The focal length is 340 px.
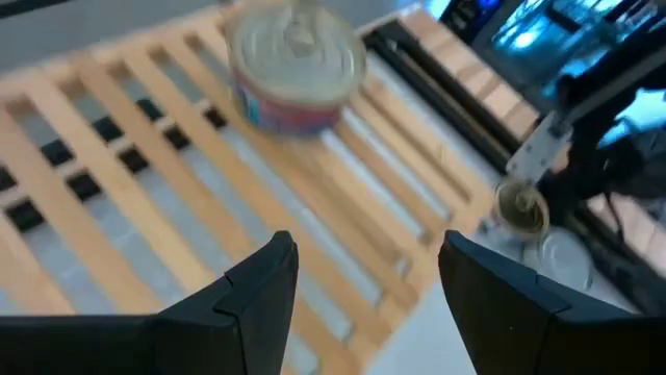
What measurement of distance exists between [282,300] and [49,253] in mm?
318

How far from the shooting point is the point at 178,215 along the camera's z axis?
1.100 feet

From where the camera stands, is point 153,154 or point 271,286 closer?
point 271,286

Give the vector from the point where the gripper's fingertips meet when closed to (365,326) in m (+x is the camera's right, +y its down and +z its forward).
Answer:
(0.007, 0.057, 0.078)

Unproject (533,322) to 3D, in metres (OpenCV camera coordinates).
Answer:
(0.036, 0.024, 0.061)

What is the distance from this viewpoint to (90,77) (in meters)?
0.207

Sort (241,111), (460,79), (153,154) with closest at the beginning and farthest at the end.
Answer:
(153,154) → (241,111) → (460,79)

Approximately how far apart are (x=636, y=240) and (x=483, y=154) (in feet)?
0.849

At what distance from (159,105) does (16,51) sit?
1.006 ft

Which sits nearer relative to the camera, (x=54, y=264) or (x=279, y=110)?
(x=279, y=110)

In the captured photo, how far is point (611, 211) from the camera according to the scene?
0.507 metres

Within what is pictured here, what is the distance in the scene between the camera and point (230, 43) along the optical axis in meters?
0.204

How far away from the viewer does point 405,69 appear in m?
0.528

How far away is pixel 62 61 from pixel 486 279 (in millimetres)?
261

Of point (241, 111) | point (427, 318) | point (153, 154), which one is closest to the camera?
point (153, 154)

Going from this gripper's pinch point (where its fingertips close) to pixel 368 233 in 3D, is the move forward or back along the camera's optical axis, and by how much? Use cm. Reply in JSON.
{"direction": "forward", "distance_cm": 10.5}

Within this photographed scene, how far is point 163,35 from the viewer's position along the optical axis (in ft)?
0.775

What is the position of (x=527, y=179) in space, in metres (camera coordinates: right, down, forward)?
(0.270, -0.016, 0.473)

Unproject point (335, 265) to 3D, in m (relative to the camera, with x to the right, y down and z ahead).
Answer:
(0.000, 0.045, 0.204)

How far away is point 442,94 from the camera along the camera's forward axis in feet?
1.728

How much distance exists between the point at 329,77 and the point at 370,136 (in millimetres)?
60

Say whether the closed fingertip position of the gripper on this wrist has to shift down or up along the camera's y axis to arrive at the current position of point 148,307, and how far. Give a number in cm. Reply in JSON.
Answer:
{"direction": "down", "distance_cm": 3.7}

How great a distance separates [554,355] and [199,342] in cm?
5.7

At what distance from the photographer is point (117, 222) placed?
319 millimetres

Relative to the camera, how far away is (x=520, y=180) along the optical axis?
463 millimetres

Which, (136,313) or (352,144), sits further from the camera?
(352,144)

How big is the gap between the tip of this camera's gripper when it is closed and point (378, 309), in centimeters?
10.0
